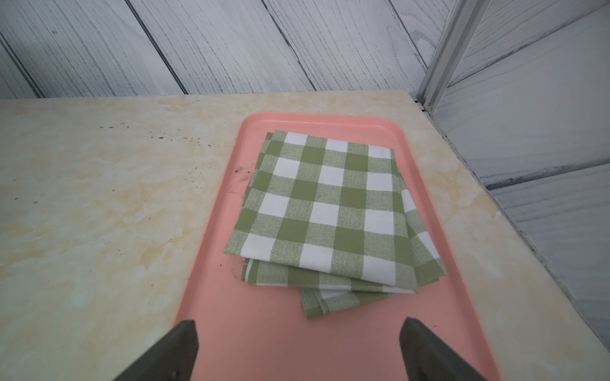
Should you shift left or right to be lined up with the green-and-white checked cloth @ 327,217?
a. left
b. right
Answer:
b. right
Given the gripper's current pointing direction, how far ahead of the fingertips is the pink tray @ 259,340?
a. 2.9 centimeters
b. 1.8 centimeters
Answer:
a. 2.9 centimeters
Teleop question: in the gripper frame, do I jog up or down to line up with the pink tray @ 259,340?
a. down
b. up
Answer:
a. down
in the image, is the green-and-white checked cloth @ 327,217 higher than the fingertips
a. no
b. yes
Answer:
b. yes
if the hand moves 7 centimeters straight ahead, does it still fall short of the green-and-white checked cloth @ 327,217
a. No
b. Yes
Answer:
b. Yes
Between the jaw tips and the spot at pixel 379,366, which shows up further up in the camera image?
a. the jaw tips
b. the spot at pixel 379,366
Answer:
a. the jaw tips
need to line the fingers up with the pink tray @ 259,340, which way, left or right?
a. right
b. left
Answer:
b. left
